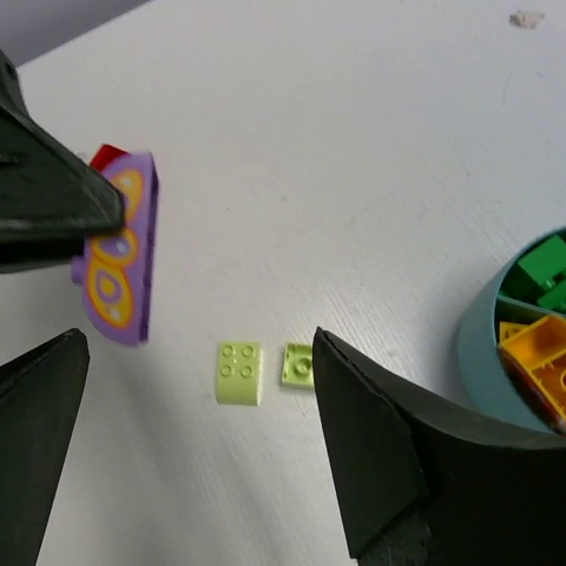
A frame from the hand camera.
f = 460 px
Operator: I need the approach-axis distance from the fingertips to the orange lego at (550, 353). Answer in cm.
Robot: About 4.7 centimeters.
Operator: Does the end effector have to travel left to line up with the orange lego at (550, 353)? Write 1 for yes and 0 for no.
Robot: 0
